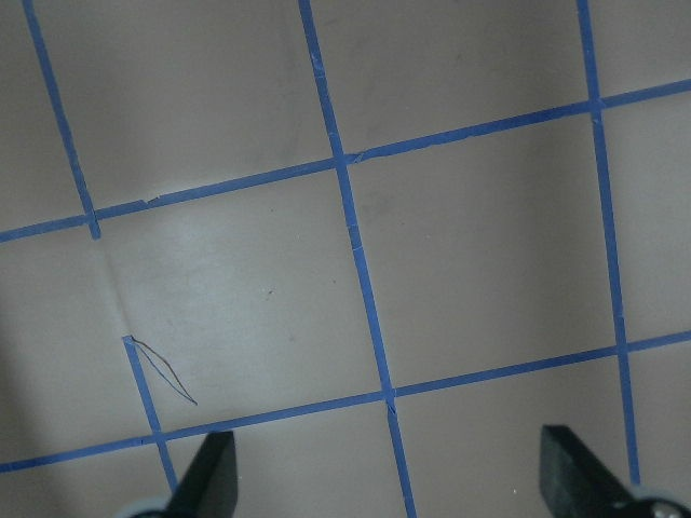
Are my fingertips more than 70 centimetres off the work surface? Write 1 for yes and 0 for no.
0.
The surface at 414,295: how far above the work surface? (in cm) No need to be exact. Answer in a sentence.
Relative to the work surface, the height of the surface at 414,295 is 0 centimetres.
